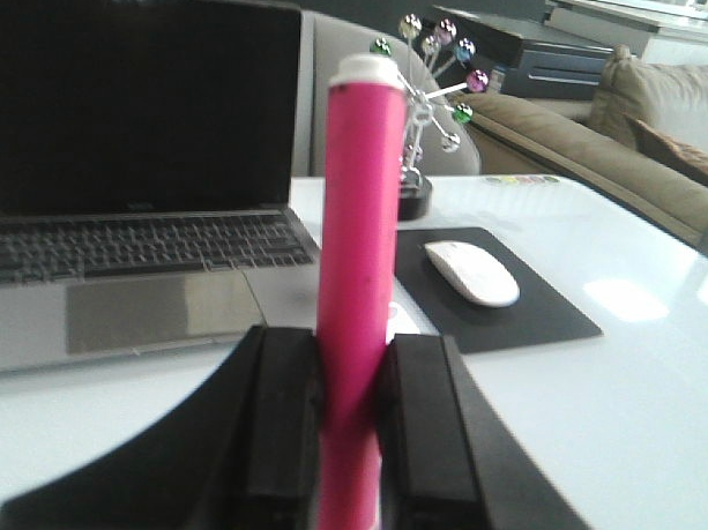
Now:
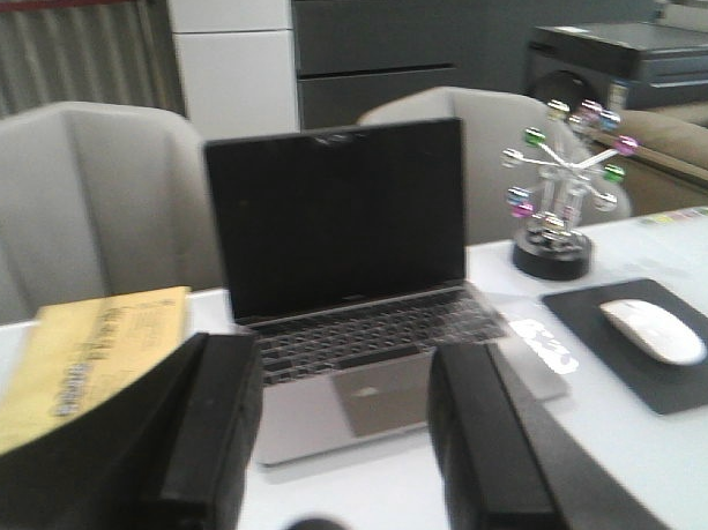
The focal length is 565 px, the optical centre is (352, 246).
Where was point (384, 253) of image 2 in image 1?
[183, 156]
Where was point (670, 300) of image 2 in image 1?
[496, 247]
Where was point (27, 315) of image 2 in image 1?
out of view
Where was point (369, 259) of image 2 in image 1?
[162, 160]
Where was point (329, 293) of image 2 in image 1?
[106, 196]
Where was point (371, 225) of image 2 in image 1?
[167, 117]
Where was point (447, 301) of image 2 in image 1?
[257, 224]
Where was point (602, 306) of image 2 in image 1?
[426, 245]
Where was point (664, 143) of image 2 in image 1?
[530, 128]
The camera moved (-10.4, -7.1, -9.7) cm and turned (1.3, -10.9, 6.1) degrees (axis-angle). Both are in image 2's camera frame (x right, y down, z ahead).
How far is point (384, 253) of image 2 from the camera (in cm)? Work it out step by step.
Match in image 1: (183, 156)
Lens distortion: small
Corrected for the turn = (183, 156) rotated by (-1.3, 10.9, -6.1) degrees = (288, 184)
Disparity in x = 288 − 384 = -96 px
Pixels from centre = 288 − 352 = -64 px
Depth = (focal length × move right − pixels from centre × move ahead) ÷ disparity = (565 × (-10.4) − (-64) × (-9.7)) ÷ (-96) = (-5876 − 620.8) ÷ (-96) = -6496.8 ÷ (-96) = 67.7 cm
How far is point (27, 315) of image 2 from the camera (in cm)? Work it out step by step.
Match in image 1: out of view, so can't triangulate
Depth by eye ≈ 89.7 cm
